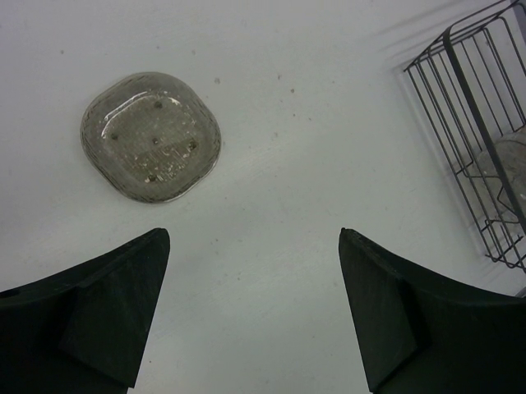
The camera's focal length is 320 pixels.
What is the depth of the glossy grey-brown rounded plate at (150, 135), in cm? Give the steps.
Actual size ≈ 14.0 cm
Opposite edges: (111, 88), (192, 186)
Apparent size = √((192 − 111)² + (186 − 88)²) = 127 px
Depth = focal length × actual size ÷ apparent size = 320 × 14.0 ÷ 127 = 35.3 cm
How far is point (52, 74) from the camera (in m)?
0.35
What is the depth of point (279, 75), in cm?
44.7
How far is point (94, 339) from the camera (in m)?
0.09
